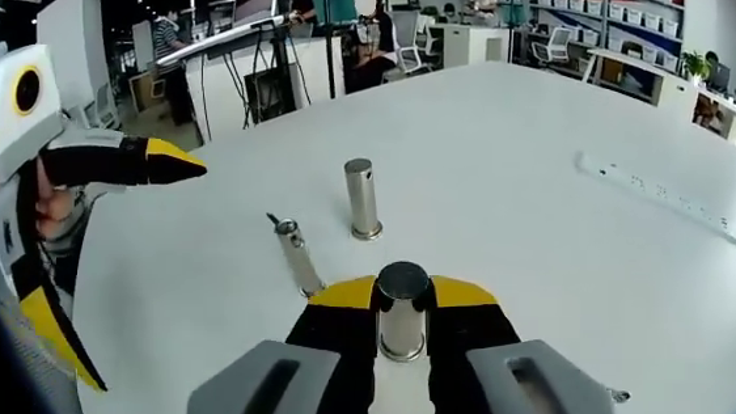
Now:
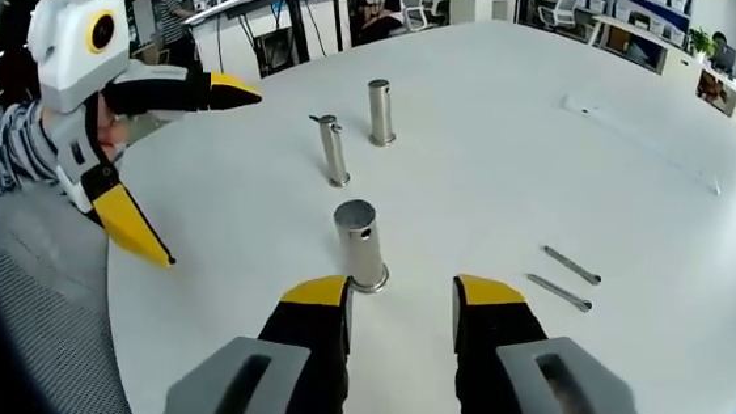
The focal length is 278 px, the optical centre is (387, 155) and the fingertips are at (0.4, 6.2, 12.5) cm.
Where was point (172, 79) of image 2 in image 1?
[106, 146]
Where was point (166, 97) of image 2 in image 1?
[103, 167]
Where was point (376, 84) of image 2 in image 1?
[355, 167]
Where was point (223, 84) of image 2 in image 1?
[161, 153]
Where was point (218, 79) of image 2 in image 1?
[157, 147]
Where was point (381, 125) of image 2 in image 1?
[363, 216]
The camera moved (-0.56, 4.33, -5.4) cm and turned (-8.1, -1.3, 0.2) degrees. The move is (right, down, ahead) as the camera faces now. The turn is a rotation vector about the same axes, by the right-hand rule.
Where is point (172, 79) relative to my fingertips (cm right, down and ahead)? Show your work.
Same point in image 1: (106, 146)
Lens distortion: too large to triangulate
Depth ≈ 16.4 cm
Right of the camera ≈ -17.0 cm
Down from the camera ≈ -6.0 cm
From the fingertips = (right, down, depth) - fingertips = (-17.0, -6.0, 16.4) - (0.4, 6.2, 12.5) = (-17.4, -12.2, 3.9) cm
Between the fingers? no
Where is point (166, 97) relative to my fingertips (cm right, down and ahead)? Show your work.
Same point in image 1: (103, 167)
Lens distortion: too large to triangulate
Depth ≈ 16.4 cm
Right of the camera ≈ -17.4 cm
Down from the camera ≈ -4.6 cm
From the fingertips = (right, down, depth) - fingertips = (-17.4, -4.6, 16.4) - (0.4, 6.2, 12.5) = (-17.8, -10.8, 3.9) cm
Between the fingers? no
